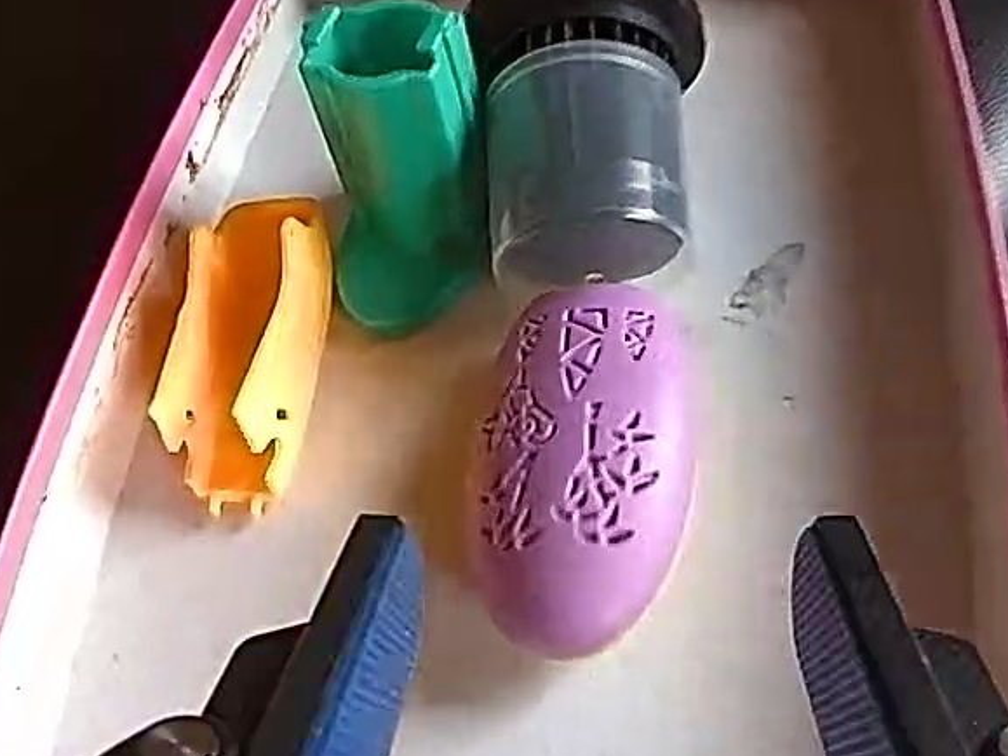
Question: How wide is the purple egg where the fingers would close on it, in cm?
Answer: It's about 4.0 centimetres across.

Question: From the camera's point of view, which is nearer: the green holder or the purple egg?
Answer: The purple egg, it seems.

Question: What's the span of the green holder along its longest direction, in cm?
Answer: My estimate is 7.3 centimetres.

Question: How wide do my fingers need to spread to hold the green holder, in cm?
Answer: About 3.1 centimetres, judging by the image.

